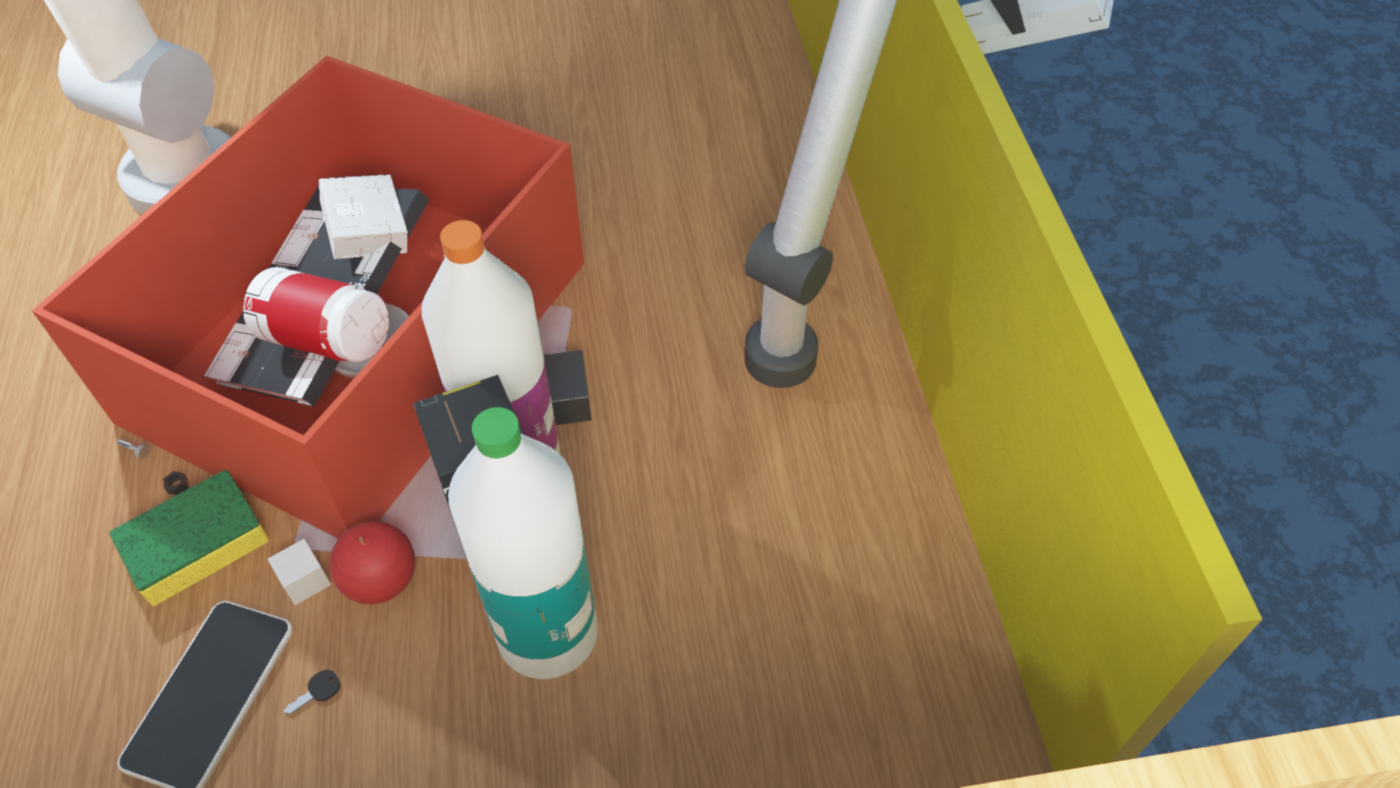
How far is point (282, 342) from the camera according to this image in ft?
3.416

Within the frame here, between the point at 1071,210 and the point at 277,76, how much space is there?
5.764 feet

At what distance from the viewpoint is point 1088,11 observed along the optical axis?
122.3cm

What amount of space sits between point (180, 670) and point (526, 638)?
1.018 feet

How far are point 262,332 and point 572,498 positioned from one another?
0.419 meters

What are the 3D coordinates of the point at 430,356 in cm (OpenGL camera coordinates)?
(-24.3, 3.4, -102.1)

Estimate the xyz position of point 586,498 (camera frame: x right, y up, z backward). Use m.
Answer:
(-0.107, -0.098, -1.066)

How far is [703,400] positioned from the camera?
44.65 inches

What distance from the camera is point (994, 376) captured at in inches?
36.69

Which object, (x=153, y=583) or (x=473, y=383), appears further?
(x=153, y=583)

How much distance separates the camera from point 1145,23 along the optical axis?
2.950 m

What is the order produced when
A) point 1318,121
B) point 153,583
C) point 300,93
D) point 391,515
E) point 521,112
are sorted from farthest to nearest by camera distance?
point 1318,121
point 521,112
point 300,93
point 391,515
point 153,583

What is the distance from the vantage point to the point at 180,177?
126.8 cm

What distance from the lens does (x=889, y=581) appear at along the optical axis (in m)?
1.014

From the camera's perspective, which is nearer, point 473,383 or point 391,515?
point 473,383

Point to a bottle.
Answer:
(525,547)

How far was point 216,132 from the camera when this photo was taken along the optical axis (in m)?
1.323

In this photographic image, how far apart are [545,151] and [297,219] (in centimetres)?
31.3
